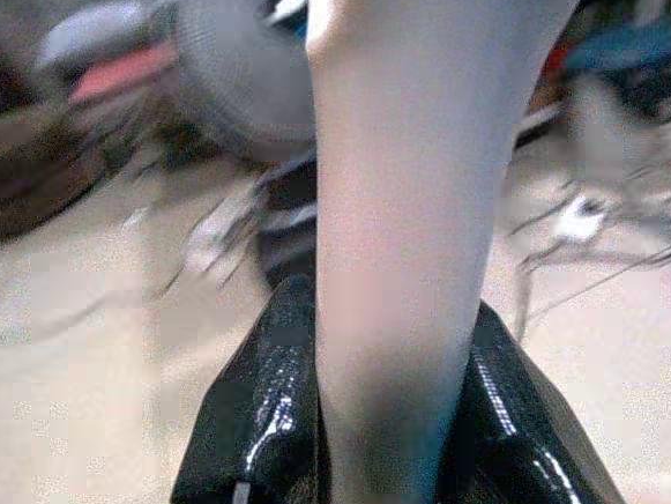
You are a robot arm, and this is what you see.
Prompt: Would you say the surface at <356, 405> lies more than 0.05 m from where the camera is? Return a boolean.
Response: true

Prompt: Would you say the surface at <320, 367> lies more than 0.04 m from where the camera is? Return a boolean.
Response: true

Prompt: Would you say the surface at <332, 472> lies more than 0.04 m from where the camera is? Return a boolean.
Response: true

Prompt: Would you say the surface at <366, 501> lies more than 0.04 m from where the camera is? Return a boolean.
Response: true

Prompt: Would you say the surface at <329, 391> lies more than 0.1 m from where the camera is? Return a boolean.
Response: false

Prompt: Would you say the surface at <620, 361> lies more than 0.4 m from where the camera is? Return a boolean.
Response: true

